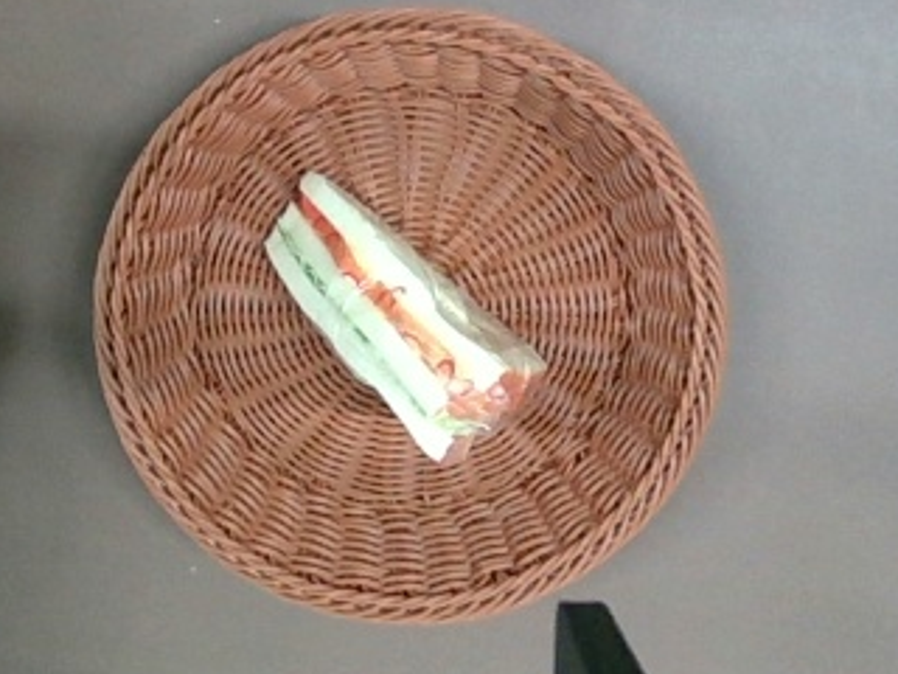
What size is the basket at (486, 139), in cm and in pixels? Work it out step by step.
Actual size: about 29.0 cm
Edge pixels: (96, 317), (722, 317)
Apparent size = 722 - 96 = 626 px
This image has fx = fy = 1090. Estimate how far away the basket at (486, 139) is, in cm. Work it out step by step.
Depth = focal length * actual size / apparent size = 1090 * 29.0 / 626 = 50.5 cm
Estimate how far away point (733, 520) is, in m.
0.570
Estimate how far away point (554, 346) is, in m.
0.548
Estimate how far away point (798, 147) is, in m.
0.546
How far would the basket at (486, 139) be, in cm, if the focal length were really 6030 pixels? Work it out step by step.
Depth = focal length * actual size / apparent size = 6030 * 29.0 / 626 = 279.3 cm
